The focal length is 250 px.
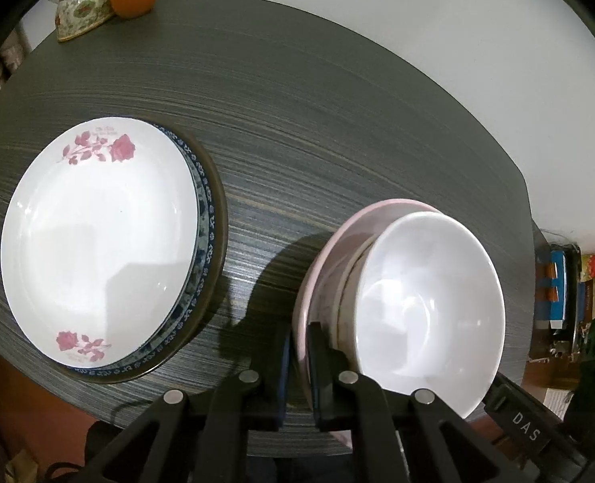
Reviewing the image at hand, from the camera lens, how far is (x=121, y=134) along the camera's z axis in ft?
0.380

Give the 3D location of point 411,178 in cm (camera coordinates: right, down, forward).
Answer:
(11.5, -6.6, 22.6)

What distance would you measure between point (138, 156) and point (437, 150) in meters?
0.303

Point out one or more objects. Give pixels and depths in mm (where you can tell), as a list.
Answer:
- pink plate [324,262]
- white bowl [429,306]: 146 mm

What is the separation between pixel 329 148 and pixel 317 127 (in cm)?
2.3

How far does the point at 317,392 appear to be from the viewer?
69 millimetres

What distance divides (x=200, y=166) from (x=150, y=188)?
0.119ft

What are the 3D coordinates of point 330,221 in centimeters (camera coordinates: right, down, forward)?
(2.5, -1.5, 18.8)

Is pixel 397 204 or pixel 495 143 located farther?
pixel 495 143

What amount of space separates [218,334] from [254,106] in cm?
17.9

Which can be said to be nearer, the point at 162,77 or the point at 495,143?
the point at 162,77

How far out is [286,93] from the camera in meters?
0.196

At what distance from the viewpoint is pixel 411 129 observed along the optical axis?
0.790ft

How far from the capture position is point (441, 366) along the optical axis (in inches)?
5.05

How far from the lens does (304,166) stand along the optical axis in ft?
0.618

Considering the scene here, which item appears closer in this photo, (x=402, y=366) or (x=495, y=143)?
(x=402, y=366)

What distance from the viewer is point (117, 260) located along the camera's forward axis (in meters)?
0.118

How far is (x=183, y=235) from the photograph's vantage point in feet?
0.417
